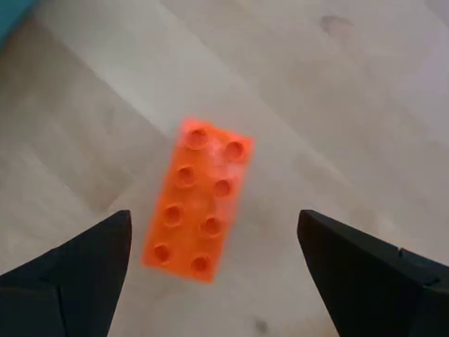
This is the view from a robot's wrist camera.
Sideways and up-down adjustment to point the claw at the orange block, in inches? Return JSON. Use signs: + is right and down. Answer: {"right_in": -0.2, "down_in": 0.0}
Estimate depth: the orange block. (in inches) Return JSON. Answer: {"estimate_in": 5.0}
